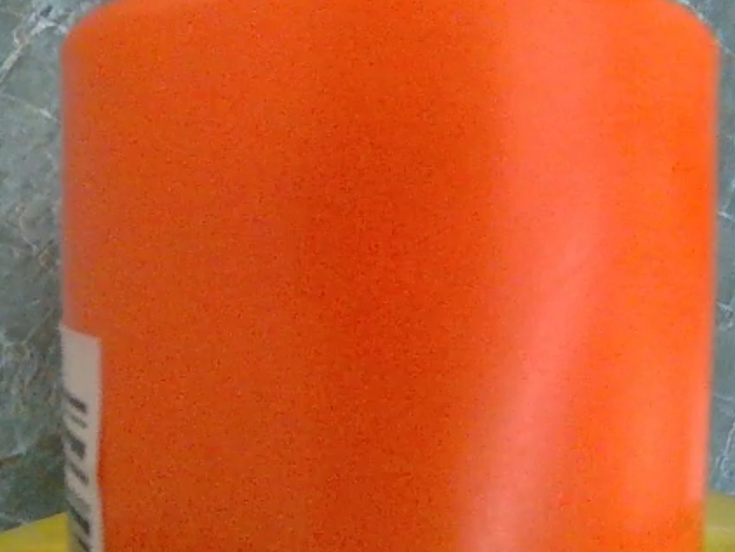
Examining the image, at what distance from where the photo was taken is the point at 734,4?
0.144 m

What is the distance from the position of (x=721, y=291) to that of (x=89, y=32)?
0.441 feet

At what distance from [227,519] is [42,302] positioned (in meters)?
0.061

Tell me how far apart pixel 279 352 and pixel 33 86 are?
0.071 metres

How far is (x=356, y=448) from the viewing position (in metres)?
0.048

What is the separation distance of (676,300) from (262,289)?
3.2cm

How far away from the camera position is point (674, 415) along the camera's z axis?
2.15 inches

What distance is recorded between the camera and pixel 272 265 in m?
0.047

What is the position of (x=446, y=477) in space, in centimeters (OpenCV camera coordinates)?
(0.5, 1.4, 4.8)

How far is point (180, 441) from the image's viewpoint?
0.051 metres

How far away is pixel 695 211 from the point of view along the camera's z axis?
0.054m

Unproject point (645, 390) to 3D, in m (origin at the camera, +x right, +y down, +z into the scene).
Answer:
(0.021, 0.009, 0.052)

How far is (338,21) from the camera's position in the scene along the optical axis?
4.5 cm

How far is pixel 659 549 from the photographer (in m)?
0.054

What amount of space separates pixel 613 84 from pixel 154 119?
0.033 m

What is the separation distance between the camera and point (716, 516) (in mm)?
71

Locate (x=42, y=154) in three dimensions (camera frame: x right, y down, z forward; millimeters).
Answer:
(-46, -17, 97)
